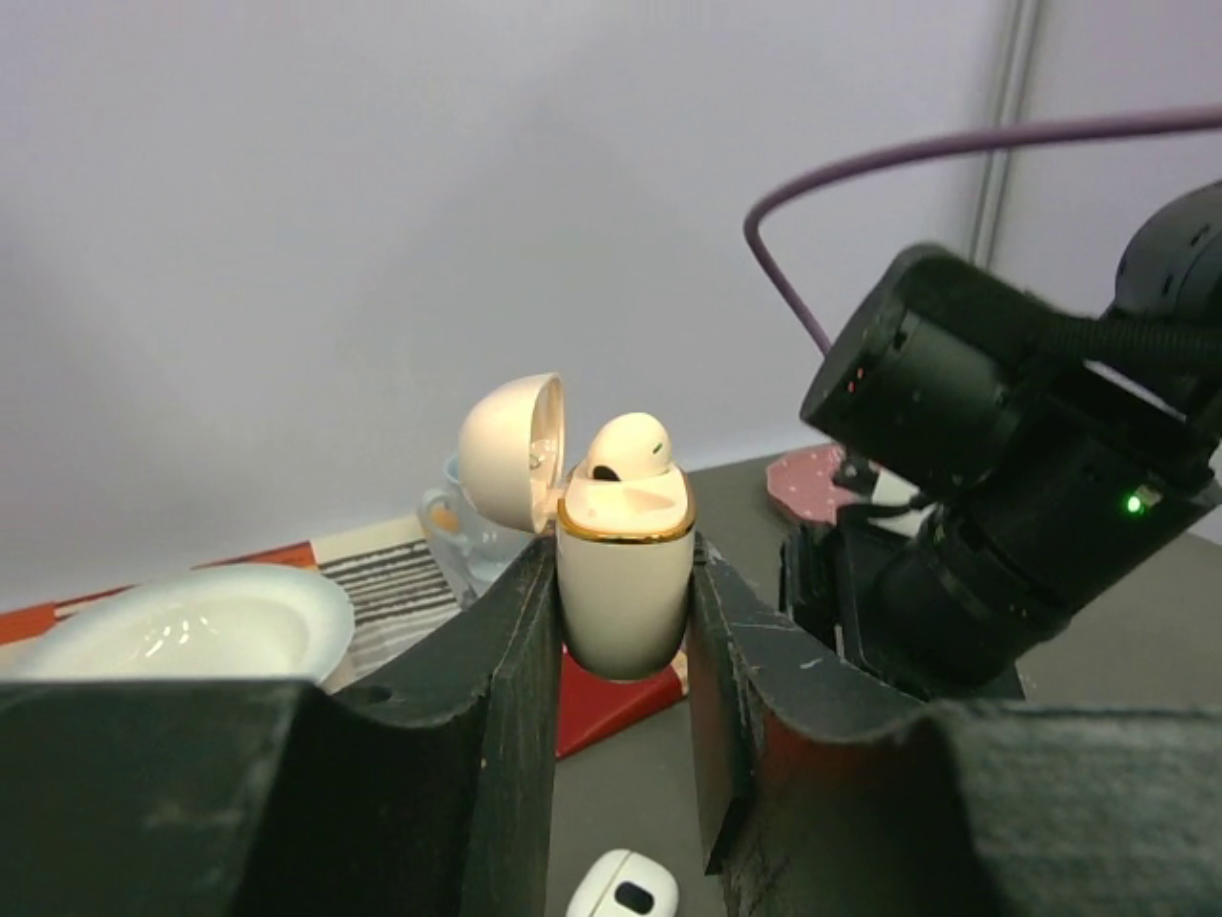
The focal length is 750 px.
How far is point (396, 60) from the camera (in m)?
0.586
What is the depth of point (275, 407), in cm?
64.2
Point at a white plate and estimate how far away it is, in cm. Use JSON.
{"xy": [243, 619], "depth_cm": 53.3}
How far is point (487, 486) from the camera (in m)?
0.113
